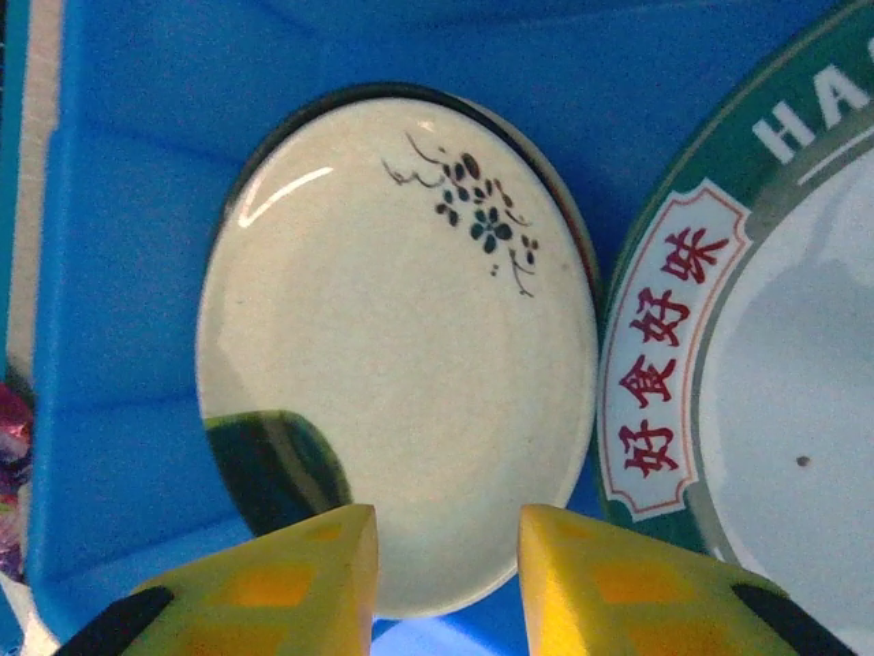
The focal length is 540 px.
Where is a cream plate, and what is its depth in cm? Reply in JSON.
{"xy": [396, 356], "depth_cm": 17.6}
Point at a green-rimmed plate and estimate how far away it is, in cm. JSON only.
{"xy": [765, 356], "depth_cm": 13.2}
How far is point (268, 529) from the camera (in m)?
0.186
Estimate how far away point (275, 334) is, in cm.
19.6
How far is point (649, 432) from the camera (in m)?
0.136
